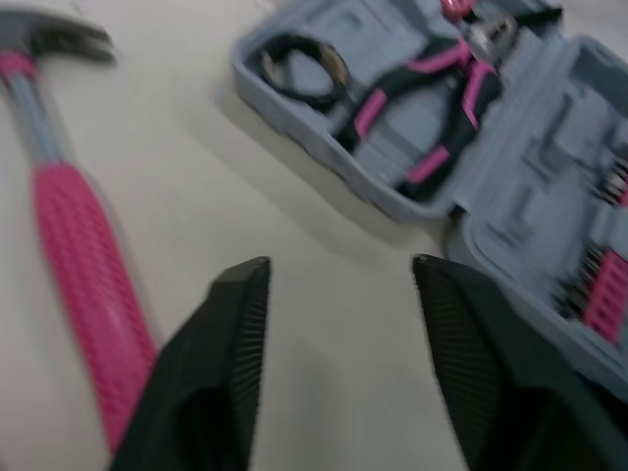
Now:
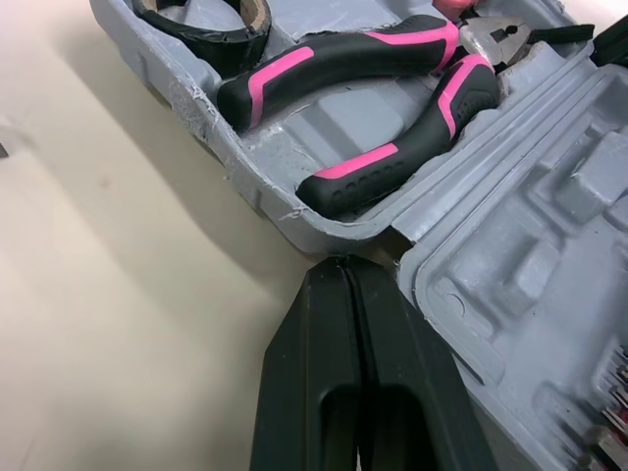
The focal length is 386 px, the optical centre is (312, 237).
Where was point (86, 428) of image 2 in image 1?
[225, 195]
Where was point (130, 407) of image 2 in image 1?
[243, 186]
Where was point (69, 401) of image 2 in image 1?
[213, 184]
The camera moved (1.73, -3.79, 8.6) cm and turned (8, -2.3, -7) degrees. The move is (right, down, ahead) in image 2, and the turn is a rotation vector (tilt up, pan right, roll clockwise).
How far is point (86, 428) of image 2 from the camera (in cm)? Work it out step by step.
In image 1: (225, 195)
Lens distortion: small
Without the rotation = (225, 195) rotated by (-8, 2.3, 7) degrees = (244, 240)
Disparity in y = 240 - 428 = -188 px
Pixels from centre = 240 - 237 = 3 px
Depth = (focal length × move down - pixels from centre × move ahead) / disparity = (386 × (-3.79) - 3 × 8.6) / (-188) = (-1462.94 - 25.8) / (-188) = -1488.74 / (-188) = 7.9 cm
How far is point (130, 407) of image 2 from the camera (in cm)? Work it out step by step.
In image 1: (243, 186)
Lens distortion: small
Without the rotation = (243, 186) rotated by (-8, 2.3, 7) degrees = (263, 233)
Disparity in y = 233 - 407 = -174 px
Pixels from centre = 233 - 237 = -4 px
Depth = (focal length × move down - pixels from centre × move ahead) / disparity = (386 × (-3.79) - (-4) × 8.6) / (-174) = (-1462.94 - (-34.4)) / (-174) = -1428.54 / (-174) = 8.2 cm
